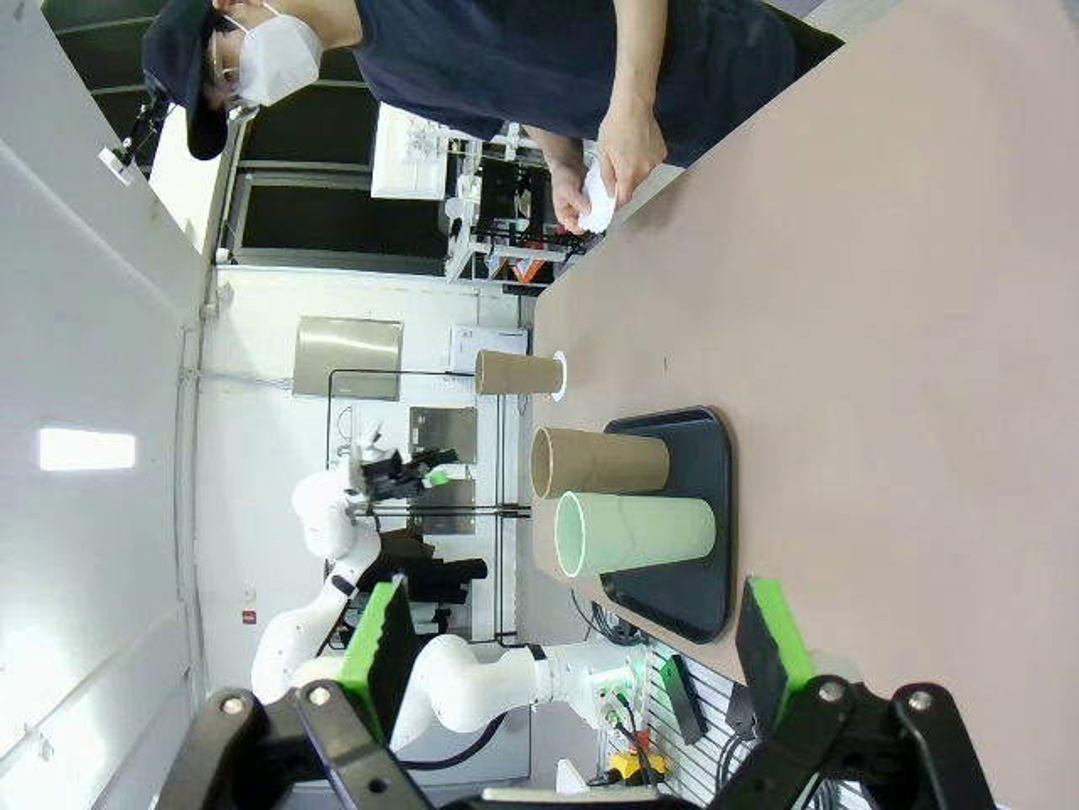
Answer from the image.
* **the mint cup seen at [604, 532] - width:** 7 centimeters
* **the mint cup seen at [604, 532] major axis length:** 17 centimeters
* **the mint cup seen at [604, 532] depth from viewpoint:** 58 centimeters
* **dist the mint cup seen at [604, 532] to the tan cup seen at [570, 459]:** 12 centimeters
